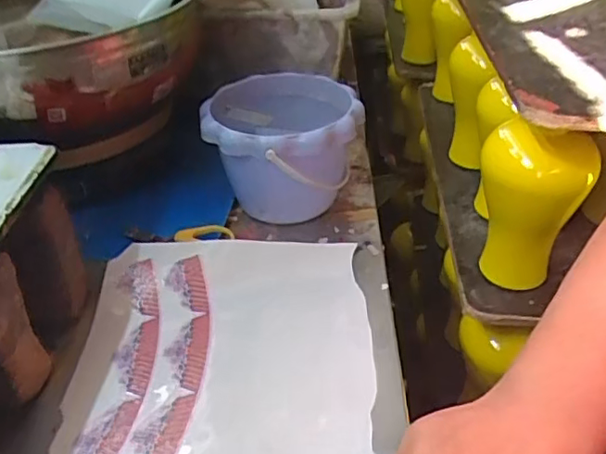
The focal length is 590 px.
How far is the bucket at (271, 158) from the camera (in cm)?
60.9
